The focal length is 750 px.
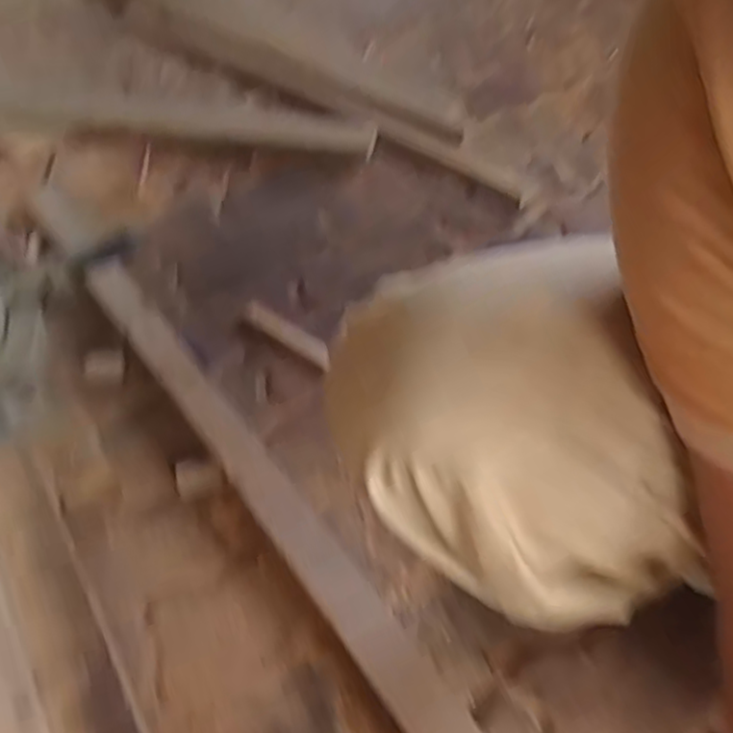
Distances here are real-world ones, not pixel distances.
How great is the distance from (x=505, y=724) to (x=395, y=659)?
0.095 m

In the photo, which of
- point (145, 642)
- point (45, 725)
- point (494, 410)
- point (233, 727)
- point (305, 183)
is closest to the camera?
point (494, 410)

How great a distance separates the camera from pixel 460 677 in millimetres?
592

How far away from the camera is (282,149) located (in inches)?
43.33

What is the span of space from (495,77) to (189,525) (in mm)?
877

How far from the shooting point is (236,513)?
711 mm

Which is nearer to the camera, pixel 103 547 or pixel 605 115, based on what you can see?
pixel 103 547

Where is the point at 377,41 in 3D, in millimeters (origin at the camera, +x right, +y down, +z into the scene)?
(20, -579, 1335)

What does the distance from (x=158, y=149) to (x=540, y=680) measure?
842 millimetres

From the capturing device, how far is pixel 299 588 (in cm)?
66.7

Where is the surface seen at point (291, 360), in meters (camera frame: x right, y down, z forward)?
(-0.086, -0.007, 0.861)

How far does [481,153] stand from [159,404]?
608 millimetres

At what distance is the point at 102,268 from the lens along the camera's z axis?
861mm

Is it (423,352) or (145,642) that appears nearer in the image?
(423,352)

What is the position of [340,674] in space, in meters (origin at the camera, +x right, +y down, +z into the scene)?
(-0.021, 0.243, 0.591)

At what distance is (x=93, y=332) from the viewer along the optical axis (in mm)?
831

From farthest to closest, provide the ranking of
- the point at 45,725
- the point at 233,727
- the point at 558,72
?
the point at 558,72
the point at 233,727
the point at 45,725

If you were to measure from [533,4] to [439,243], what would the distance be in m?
0.647

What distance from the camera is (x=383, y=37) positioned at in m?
1.333

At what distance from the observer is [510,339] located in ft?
0.980

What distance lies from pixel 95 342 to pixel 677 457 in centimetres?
67.7

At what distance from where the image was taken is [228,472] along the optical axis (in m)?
0.738

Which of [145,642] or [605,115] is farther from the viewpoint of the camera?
[605,115]
